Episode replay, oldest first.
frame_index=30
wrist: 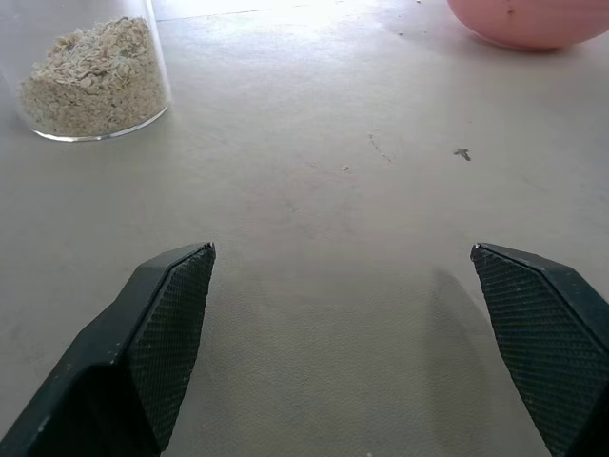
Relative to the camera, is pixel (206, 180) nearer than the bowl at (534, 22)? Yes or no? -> yes
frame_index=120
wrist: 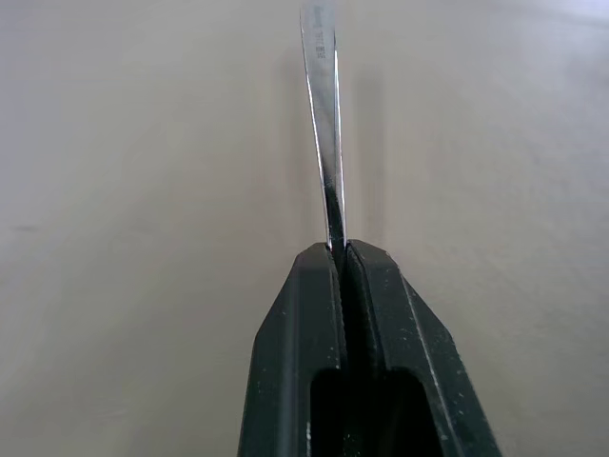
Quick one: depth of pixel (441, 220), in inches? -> 4.3 in
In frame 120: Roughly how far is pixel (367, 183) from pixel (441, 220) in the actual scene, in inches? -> 1.0 in
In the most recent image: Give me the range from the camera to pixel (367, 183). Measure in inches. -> 4.6 in
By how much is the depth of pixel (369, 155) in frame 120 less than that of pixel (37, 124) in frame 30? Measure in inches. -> 1.4 in
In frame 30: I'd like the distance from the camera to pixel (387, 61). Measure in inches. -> 9.0 in
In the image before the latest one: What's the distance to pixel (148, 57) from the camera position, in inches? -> 6.2 in
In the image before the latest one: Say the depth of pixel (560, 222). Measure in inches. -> 5.2 in
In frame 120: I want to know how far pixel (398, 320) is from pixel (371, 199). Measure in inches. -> 2.2 in
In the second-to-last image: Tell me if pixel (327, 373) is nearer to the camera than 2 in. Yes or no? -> no
